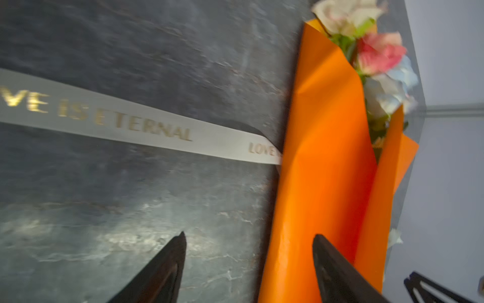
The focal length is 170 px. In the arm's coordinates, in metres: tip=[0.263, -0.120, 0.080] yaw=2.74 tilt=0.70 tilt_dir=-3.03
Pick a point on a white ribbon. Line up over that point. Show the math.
White ribbon: at (56, 115)
Spot straight below the gripper: (195, 201)
Error right in the picture ≈ -0.078 m
Error up in the picture ≈ 0.068 m
Picture right, in the arm's axes = (cos(yaw), sin(yaw)) = (cos(2.74), sin(2.74)) = (-0.920, 0.391)
Picture up, in the arm's axes = (-sin(yaw), cos(yaw)) = (-0.391, -0.920)
Move = error right × picture right + error up × picture up = -0.078 × (-0.920, 0.391) + 0.068 × (-0.391, -0.920) = (0.045, -0.093) m
Goal = tip + move = (0.263, -0.120) + (0.045, -0.093) = (0.308, -0.213) m
Length of the move = √(0.045² + (-0.093)²) = 0.103 m
Lined up to begin with (within 0.02 m)? 0.103 ≥ 0.02, so no
